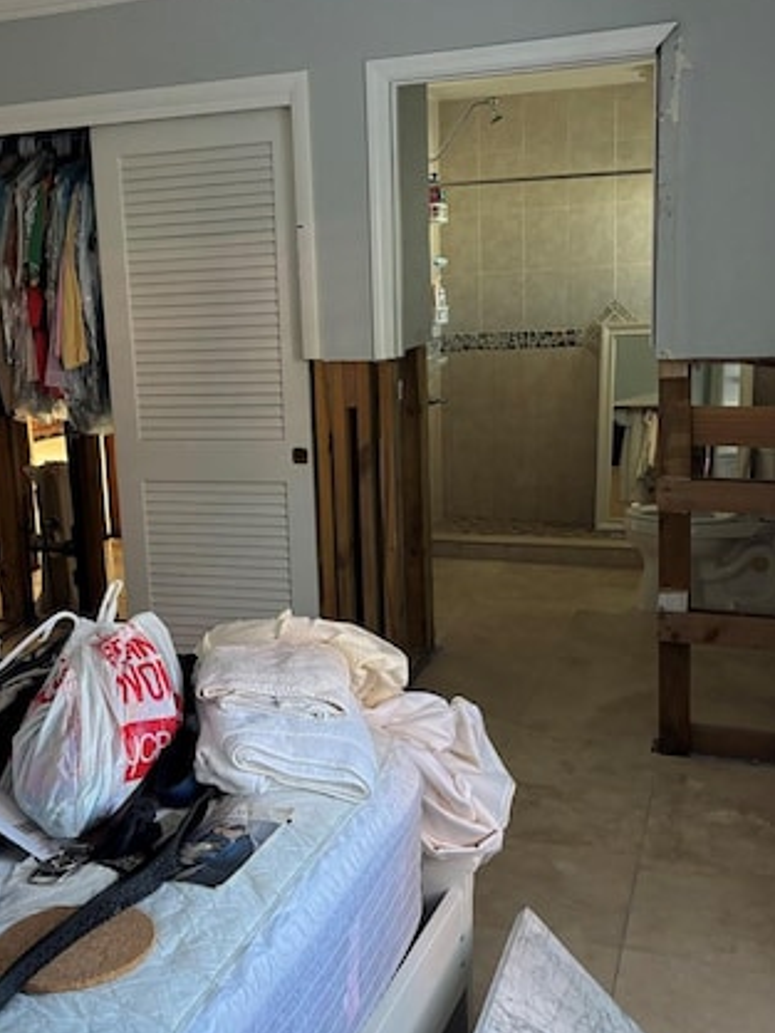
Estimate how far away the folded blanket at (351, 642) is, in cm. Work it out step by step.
Edge pixels: (213, 627), (408, 684)
True span ≈ 36.1 cm
Apparent span = √((408 - 213)² + (684 - 627)²) = 203 px
Focal length ≈ 1150 px
Depth = focal length × true span / apparent span = 1150 × 36.1 / 203 = 204.5 cm
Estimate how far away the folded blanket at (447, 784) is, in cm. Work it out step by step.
Edge pixels: (404, 692), (482, 864)
True span ≈ 32.1 cm
Apparent span = √((482 - 404)² + (864 - 692)²) = 189 px
Depth = focal length × true span / apparent span = 1150 × 32.1 / 189 = 195.3 cm
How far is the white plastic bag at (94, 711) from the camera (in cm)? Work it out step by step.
Edge pixels: (157, 615), (43, 831)
True span ≈ 34.3 cm
Apparent span = √((157 - 43)² + (831 - 615)²) = 244 px
Depth = focal length × true span / apparent span = 1150 × 34.3 / 244 = 161.7 cm
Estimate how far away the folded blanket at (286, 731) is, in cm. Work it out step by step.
Edge pixels: (195, 757), (378, 757)
True span ≈ 27.2 cm
Apparent span = 378 - 195 = 183 px
Depth = focal length × true span / apparent span = 1150 × 27.2 / 183 = 170.9 cm
